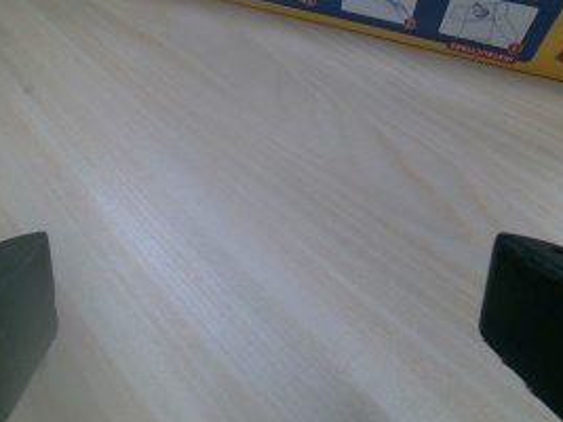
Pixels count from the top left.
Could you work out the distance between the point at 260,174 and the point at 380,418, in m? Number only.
0.105
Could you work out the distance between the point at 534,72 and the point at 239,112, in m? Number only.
0.147
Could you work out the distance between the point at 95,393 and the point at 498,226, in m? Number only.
0.161
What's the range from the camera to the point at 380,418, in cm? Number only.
14.6
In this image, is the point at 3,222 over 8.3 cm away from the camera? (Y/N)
Y
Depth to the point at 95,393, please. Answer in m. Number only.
0.143
